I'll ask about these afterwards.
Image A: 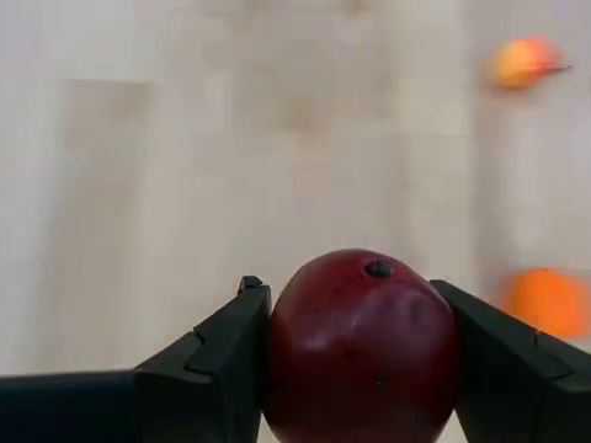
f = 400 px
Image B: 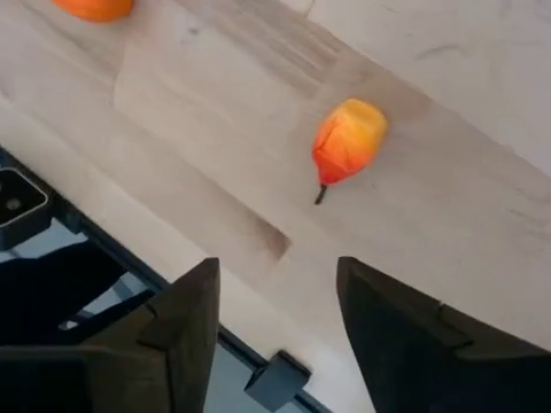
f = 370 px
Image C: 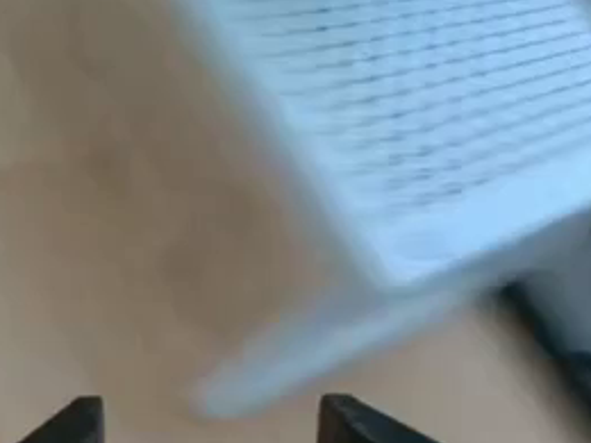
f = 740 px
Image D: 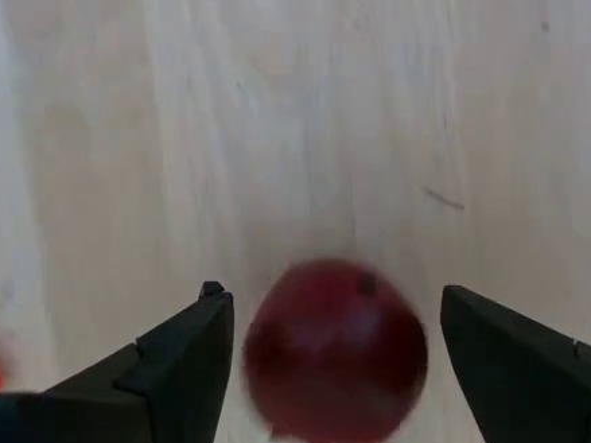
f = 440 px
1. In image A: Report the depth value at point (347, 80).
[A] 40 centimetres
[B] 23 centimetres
B
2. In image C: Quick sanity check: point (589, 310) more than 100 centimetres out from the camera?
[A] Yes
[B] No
A
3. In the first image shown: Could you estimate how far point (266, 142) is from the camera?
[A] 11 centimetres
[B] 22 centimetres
B
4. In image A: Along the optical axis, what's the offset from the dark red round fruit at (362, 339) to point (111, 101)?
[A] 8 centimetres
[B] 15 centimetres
B
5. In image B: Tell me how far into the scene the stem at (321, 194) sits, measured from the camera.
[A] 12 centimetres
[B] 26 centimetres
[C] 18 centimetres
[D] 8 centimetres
C
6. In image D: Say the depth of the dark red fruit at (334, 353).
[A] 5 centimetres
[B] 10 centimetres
B
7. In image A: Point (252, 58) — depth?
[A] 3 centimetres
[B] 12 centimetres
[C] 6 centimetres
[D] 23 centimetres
D
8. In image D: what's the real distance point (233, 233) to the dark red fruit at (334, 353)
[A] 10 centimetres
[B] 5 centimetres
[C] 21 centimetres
B
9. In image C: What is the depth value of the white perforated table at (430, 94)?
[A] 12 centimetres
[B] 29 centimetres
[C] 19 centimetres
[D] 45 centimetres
B
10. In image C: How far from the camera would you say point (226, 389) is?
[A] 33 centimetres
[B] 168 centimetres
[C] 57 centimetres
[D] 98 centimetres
A
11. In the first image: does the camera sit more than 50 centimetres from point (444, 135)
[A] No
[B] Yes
A
